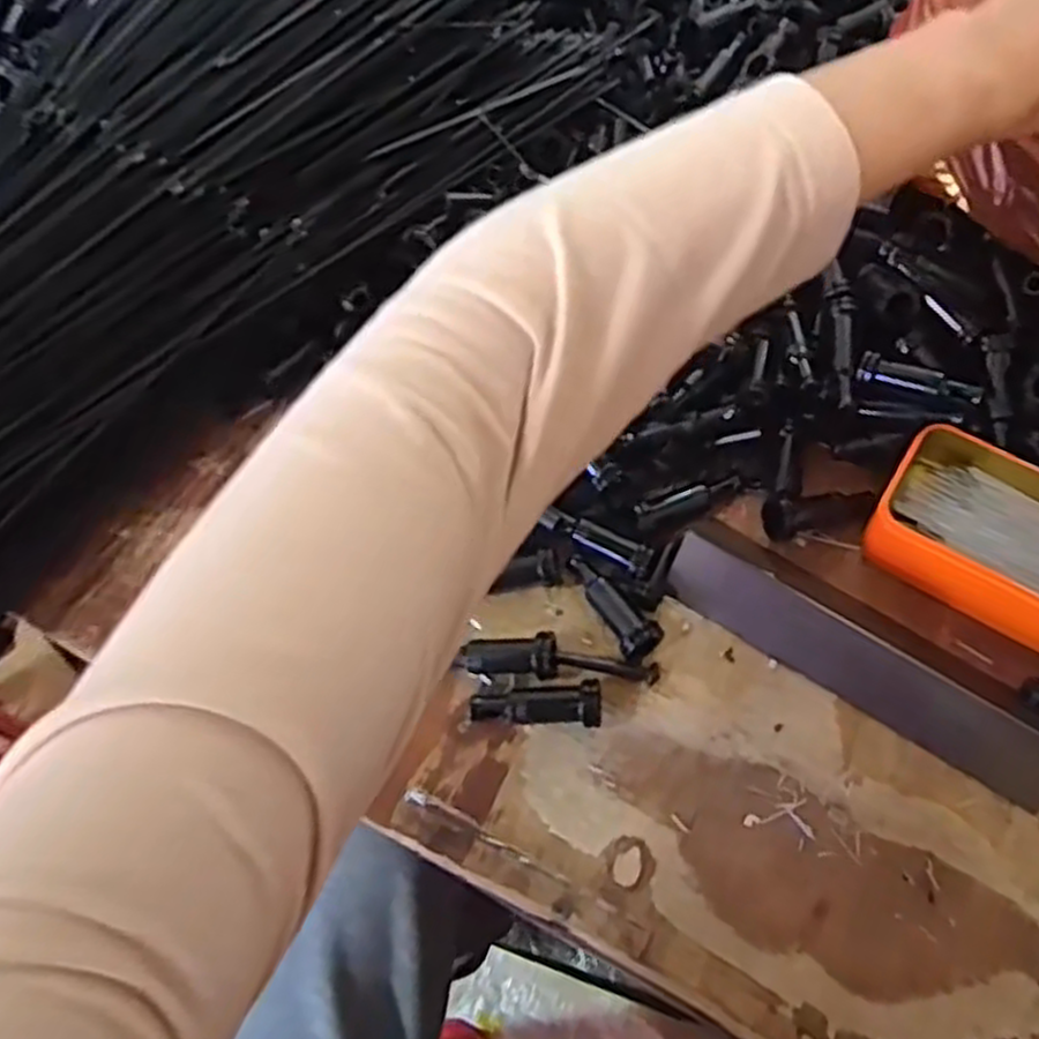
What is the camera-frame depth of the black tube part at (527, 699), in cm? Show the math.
Opposite edges: (468, 700), (602, 703)
Physical size across the line of sight ≈ 6.8 cm
Size in pixels = √((602 - 468)² + (703 - 700)²) = 134 px
Focal length ≈ 880 px
Depth = focal length × physical size / size in pixels = 880 × 6.8 / 134 = 44.7 cm
